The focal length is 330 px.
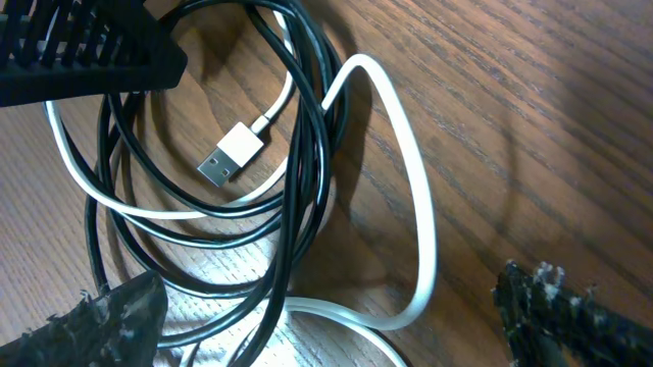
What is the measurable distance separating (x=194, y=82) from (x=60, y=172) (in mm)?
84

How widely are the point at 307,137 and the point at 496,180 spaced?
0.224 feet

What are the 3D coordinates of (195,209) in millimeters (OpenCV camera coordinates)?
(-53, 11, 136)

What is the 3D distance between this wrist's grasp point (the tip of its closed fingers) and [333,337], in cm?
3.5

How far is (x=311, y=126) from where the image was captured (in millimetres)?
119

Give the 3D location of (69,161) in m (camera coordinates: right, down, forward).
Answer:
(-0.111, -0.009, 0.144)

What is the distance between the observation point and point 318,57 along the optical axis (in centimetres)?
12.7

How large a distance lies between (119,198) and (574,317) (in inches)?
6.74

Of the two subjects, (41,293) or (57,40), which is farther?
(41,293)

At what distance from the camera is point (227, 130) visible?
0.475 feet

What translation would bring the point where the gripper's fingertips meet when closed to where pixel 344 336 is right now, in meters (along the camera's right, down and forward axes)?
(0.008, 0.022, 0.026)

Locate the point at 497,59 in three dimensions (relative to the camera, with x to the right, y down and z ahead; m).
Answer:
(0.064, -0.045, 0.122)

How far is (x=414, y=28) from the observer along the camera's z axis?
0.131 m

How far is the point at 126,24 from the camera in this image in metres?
0.108

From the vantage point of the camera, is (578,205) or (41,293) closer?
(578,205)

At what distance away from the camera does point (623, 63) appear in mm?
111

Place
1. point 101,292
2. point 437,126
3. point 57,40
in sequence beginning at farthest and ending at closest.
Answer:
1. point 101,292
2. point 437,126
3. point 57,40

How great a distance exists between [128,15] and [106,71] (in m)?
0.020

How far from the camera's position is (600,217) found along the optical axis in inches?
4.19

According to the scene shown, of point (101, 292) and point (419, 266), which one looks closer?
point (419, 266)

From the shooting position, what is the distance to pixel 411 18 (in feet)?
0.432

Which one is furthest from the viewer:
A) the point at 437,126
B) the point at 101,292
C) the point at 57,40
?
the point at 101,292

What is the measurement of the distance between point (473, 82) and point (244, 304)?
11.9 centimetres

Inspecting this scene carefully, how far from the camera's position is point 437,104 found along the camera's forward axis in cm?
12.4

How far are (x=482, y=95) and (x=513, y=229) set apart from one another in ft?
0.162

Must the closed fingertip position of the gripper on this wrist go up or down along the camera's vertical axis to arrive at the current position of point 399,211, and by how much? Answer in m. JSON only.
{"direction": "up", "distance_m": 0.024}

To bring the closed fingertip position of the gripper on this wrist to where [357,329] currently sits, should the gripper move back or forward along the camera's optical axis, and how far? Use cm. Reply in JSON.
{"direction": "forward", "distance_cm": 2.4}
